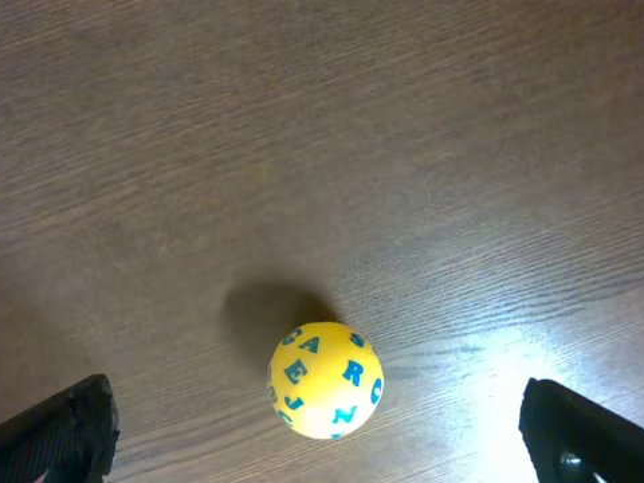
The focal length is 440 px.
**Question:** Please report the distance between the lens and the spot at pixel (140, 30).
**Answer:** approximately 248 millimetres

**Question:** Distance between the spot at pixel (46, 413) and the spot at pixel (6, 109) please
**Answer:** approximately 244 millimetres

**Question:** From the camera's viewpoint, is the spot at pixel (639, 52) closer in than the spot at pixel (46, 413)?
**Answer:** no

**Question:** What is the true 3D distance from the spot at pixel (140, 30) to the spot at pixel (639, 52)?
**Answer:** approximately 311 millimetres

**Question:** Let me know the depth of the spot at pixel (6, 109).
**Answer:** approximately 247 millimetres

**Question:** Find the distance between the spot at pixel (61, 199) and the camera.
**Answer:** approximately 258 millimetres

